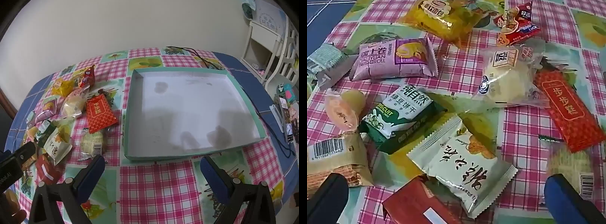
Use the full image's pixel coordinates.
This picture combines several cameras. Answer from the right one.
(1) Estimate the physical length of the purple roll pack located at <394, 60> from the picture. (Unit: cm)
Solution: 9.9
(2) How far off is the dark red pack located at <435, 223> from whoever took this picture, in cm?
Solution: 16.7
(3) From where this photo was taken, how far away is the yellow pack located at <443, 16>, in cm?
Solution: 29.2
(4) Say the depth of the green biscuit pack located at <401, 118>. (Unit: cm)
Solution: 22.5
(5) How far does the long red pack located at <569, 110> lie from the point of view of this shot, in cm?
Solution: 23.2
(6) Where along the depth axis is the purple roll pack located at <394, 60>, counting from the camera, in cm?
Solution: 26.2
